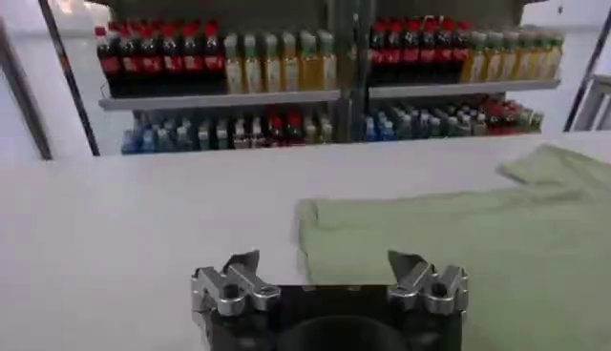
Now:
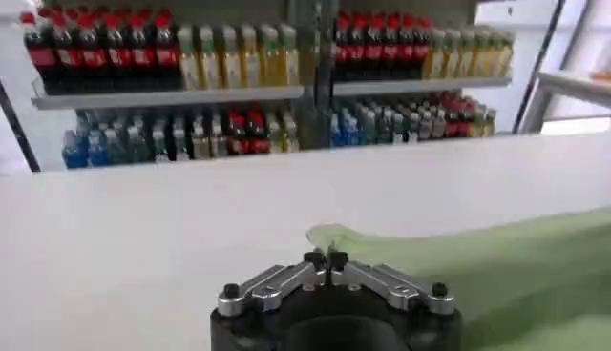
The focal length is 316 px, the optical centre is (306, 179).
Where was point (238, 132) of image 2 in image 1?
[276, 133]
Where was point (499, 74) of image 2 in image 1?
[547, 76]
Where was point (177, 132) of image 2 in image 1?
[220, 132]
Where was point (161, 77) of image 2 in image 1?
[208, 81]
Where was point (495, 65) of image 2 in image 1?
[542, 66]
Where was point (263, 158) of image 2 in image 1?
[298, 149]
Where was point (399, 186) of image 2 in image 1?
[425, 175]
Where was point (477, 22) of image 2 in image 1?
[523, 24]
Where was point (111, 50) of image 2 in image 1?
[166, 57]
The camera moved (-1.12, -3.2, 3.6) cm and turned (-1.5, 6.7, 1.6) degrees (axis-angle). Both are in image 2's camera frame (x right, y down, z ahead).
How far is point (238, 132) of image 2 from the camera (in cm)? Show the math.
Same point in image 1: (276, 133)
Lens distortion: small
Without the rotation = (276, 133) rotated by (1.5, -6.7, -1.6) degrees = (236, 125)
Parallax in y = 125 - 132 = -7 px, too small to triangulate
Estimated depth ~ 121.2 cm
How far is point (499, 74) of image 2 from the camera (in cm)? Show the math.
Same point in image 1: (547, 76)
Lens distortion: small
Without the rotation = (547, 76) rotated by (1.5, -6.7, -1.6) degrees = (492, 69)
Parallax in x = 492 - 499 = -7 px, too small to triangulate
Estimated depth ~ 141.8 cm
